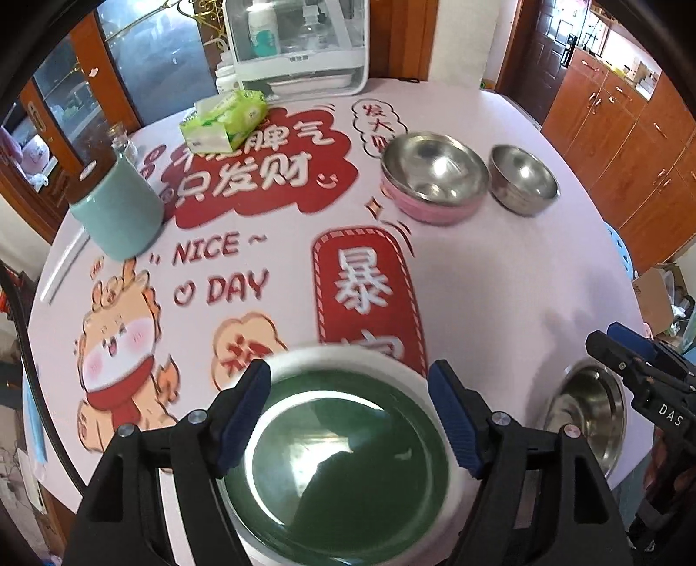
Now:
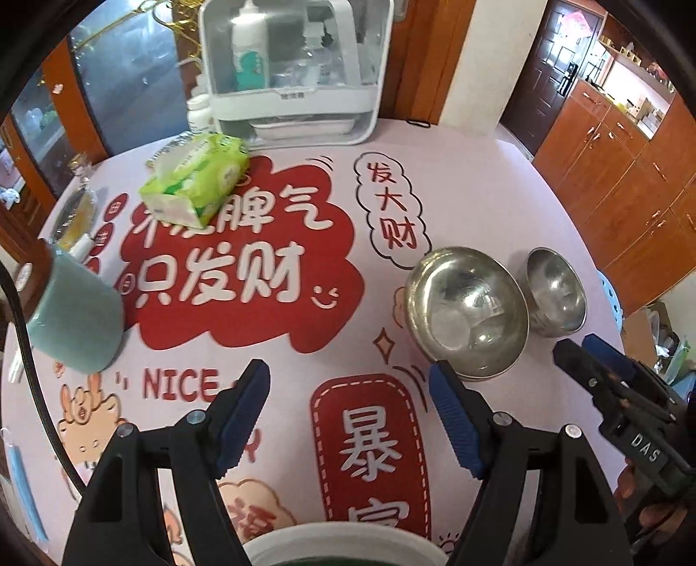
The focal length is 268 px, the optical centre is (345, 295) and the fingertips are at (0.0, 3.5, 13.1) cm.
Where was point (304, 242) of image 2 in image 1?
[312, 152]
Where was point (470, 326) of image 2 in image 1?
[440, 185]
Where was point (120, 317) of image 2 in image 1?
[161, 214]
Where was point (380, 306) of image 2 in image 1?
[371, 184]
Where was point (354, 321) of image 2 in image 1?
[349, 193]
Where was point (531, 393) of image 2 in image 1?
[508, 252]
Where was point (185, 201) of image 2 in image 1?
[220, 129]
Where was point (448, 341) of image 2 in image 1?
[422, 191]
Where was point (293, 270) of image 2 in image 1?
[303, 167]
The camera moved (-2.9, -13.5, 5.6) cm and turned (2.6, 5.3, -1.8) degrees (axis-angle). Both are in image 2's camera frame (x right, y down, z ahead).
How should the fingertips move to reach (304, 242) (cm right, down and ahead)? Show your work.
Same point in image 1: (312, 152)
Lens distortion: too large to triangulate
Depth by eye: about 29.6 cm
Right of the camera: about -4.7 cm
Down from the camera: about -6.0 cm
Offset = (right, down, depth) - fingertips = (-4.7, -6.0, 29.6) - (0.0, 3.5, 13.1) = (-4.7, -9.5, 16.5) cm
If I closed now, would that point be between the fingertips? no
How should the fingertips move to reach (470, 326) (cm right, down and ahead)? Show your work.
Same point in image 1: (440, 185)
Lens distortion: too large to triangulate
Depth by eye: about 23.2 cm
Right of the camera: about 11.7 cm
Down from the camera: about 2.9 cm
Offset = (right, down, depth) - fingertips = (11.7, 2.9, 23.2) - (0.0, 3.5, 13.1) = (11.7, -0.6, 10.1) cm
If I closed now, would that point be between the fingertips? no
